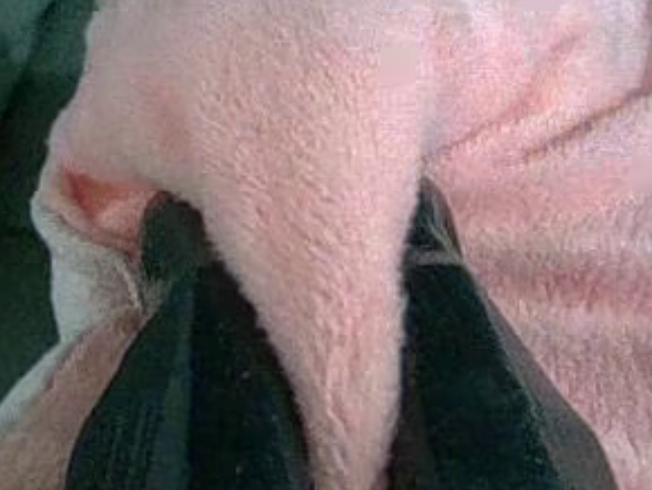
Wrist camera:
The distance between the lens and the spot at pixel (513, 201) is 11 centimetres.
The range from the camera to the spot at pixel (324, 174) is 7 centimetres.
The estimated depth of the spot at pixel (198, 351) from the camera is 7 centimetres.
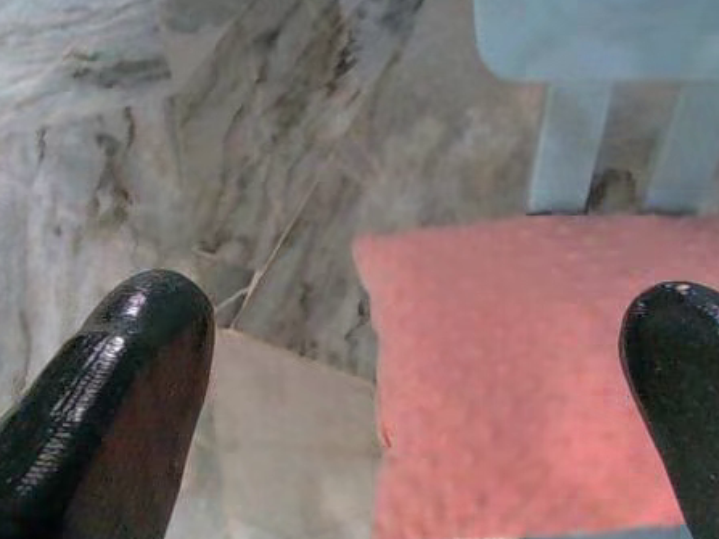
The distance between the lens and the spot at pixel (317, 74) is 111 centimetres.
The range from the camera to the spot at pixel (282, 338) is 86 centimetres.
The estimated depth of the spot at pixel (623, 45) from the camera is 41 centimetres.
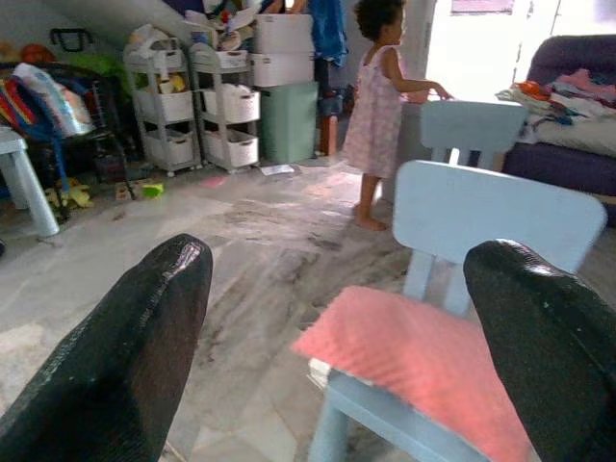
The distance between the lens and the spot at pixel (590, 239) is 65 centimetres.
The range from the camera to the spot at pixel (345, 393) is 72 centimetres.
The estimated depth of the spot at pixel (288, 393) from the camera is 106 centimetres.
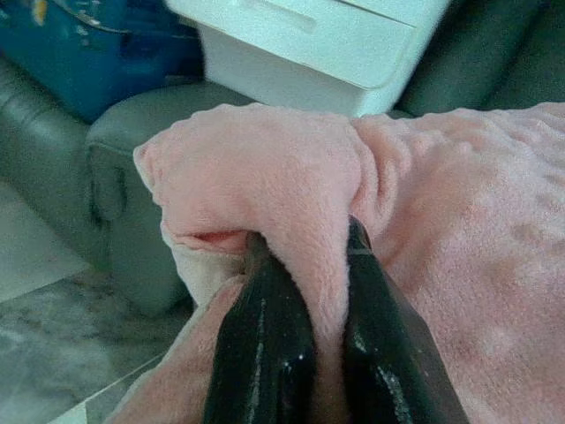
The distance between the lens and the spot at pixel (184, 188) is 10 centimetres.
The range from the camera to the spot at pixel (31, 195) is 80 centimetres.
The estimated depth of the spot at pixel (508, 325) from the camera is 8 centimetres.
